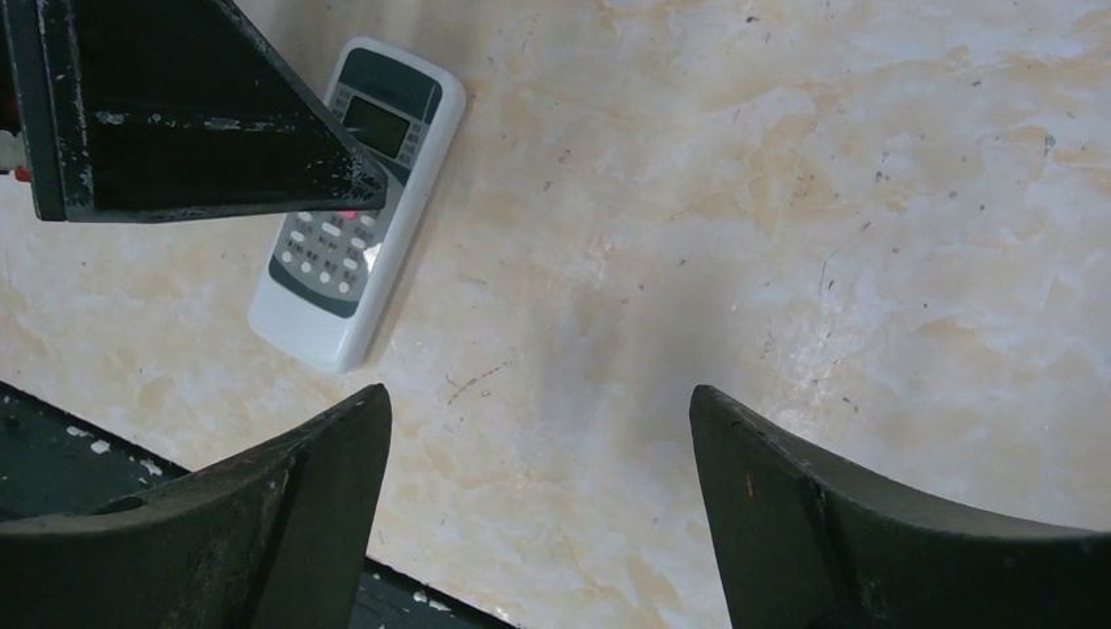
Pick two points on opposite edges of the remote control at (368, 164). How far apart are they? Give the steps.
Real size ≈ 13.0 cm
Edges: (293, 354), (413, 55)
Apparent size = √((413 - 293)² + (354 - 55)²) = 322 px
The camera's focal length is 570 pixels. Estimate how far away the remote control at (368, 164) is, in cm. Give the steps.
Depth = focal length × real size / apparent size = 570 × 13.0 / 322 = 23.0 cm
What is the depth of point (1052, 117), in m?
0.187
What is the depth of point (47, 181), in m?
0.121
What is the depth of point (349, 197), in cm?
17.8
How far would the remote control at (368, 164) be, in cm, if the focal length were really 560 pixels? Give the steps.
Depth = focal length × real size / apparent size = 560 × 13.0 / 322 = 22.6 cm
